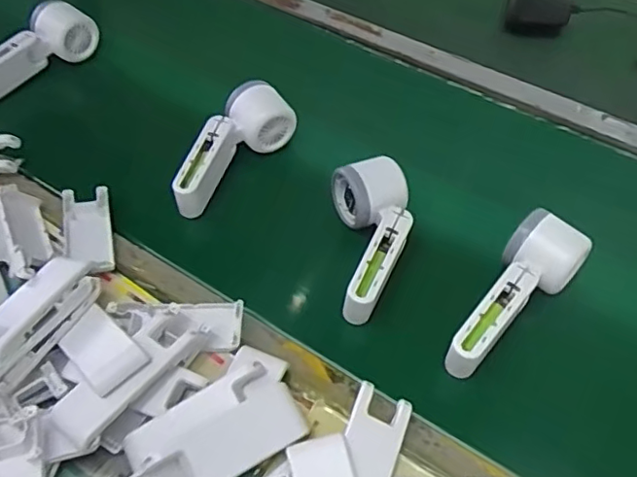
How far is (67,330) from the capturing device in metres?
0.439

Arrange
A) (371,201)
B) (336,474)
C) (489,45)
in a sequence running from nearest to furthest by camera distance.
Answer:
(336,474) < (371,201) < (489,45)

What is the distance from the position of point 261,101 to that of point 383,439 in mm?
349

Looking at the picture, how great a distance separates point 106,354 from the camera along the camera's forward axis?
41.4 centimetres

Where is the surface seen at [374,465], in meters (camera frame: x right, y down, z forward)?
(0.037, 0.147, 0.393)

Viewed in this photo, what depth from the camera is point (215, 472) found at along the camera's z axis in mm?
376

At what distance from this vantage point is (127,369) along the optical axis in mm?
407

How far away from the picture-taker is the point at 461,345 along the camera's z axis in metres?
0.447

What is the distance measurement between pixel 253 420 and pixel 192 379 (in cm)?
6.5

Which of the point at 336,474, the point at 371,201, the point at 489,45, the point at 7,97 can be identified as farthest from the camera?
the point at 489,45

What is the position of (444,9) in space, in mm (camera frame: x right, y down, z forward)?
(176, -319, 813)

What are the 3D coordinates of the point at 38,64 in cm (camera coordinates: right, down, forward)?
(-32.6, -20.3, 68.8)

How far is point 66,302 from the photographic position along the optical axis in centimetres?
44.6

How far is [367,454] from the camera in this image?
0.396 meters

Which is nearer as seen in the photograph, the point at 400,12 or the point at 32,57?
the point at 32,57

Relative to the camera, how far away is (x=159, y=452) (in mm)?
374

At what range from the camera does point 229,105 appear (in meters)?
0.600

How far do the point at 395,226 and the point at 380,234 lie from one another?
0.050 feet

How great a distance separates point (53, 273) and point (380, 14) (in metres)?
0.556

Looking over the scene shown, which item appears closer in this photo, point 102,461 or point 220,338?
point 102,461

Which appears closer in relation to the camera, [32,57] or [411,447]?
[411,447]

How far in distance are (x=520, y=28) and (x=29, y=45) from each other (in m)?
0.611

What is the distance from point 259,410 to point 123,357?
0.099 m
